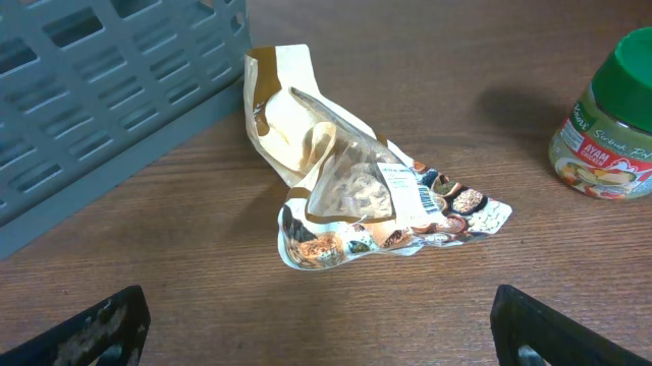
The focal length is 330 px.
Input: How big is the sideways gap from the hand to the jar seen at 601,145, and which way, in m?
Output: Should be 0.163 meters to the right.
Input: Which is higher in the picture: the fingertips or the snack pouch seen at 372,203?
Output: The snack pouch seen at 372,203 is higher in the picture.
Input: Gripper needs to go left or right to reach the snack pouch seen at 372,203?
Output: Right, judging by the image.
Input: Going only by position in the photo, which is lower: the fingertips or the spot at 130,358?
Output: In the photo, the spot at 130,358 appears lower than the fingertips.
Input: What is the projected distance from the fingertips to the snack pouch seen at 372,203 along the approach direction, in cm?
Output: Around 8.2 centimeters forward.
